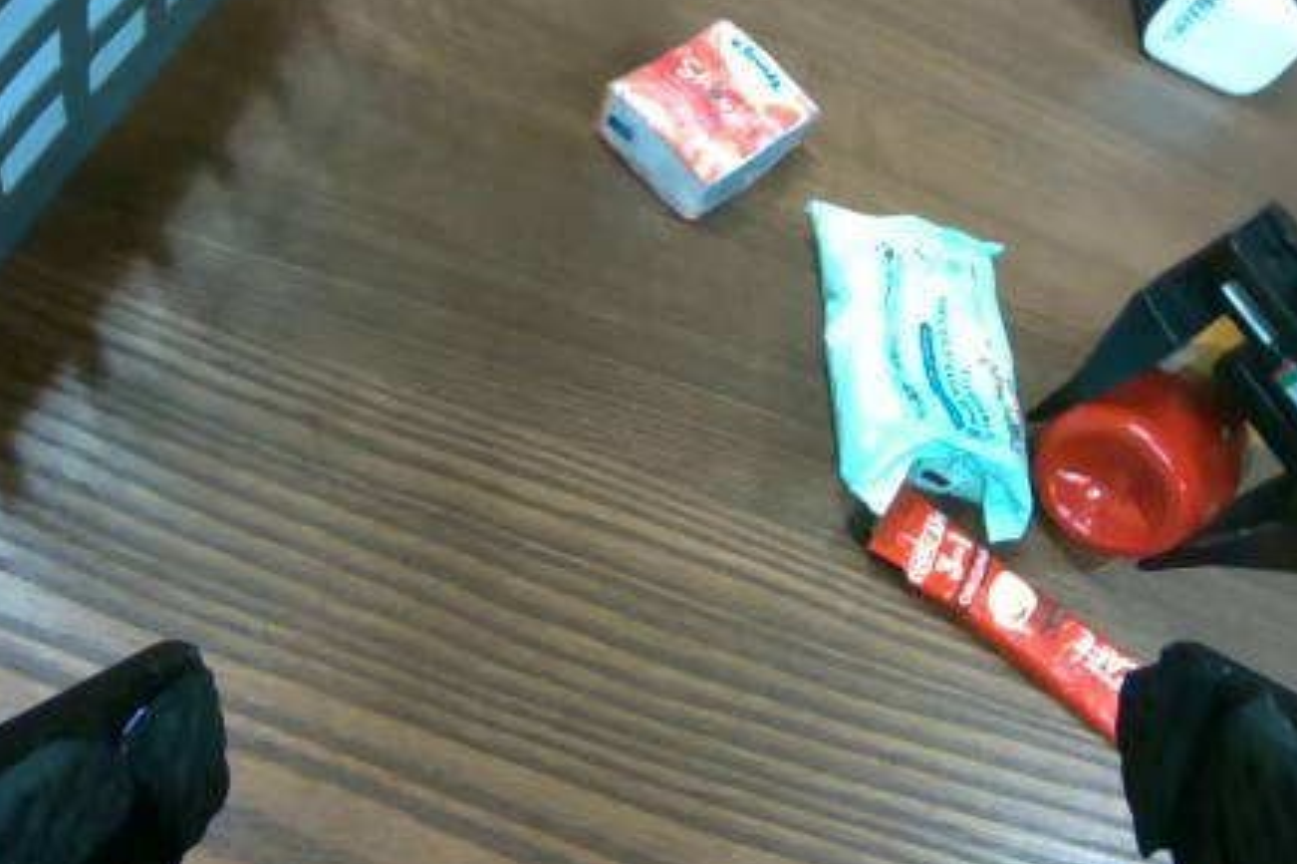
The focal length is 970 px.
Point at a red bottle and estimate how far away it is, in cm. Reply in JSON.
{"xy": [1140, 452], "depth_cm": 31.9}
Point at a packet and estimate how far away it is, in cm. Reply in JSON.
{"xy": [927, 405], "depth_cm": 31.3}
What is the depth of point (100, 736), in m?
0.08
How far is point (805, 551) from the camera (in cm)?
31.4
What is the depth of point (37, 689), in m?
0.22
